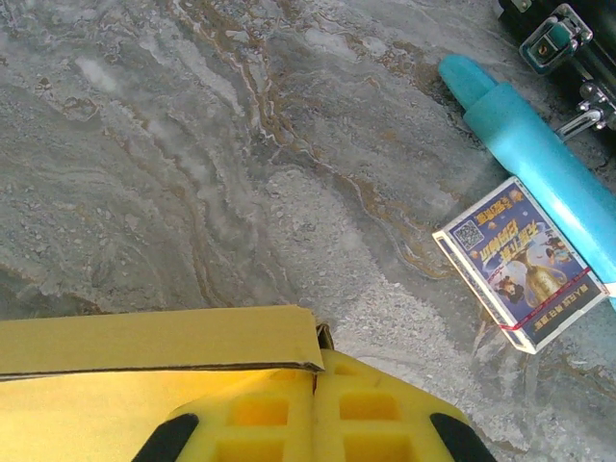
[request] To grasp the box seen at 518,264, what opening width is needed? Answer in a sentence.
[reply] The true width of the box seen at 518,264 is 6.2 centimetres.
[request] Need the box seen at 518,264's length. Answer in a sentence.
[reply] The estimate for the length of the box seen at 518,264 is 8.8 centimetres.
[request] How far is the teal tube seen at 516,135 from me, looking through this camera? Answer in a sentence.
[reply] The range from the camera to the teal tube seen at 516,135 is 22.0 centimetres.
